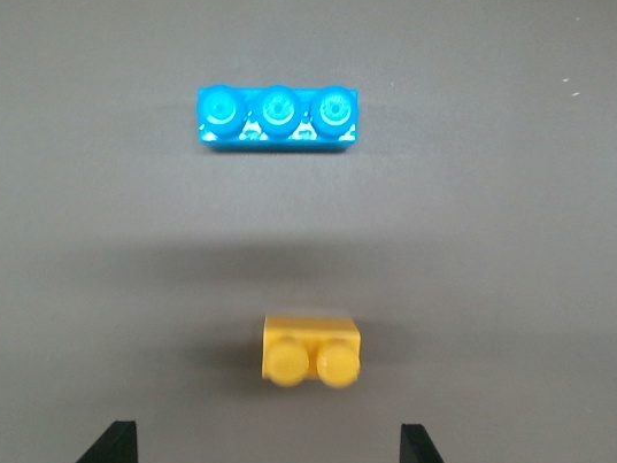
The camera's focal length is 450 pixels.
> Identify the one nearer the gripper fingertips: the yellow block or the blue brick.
yellow block
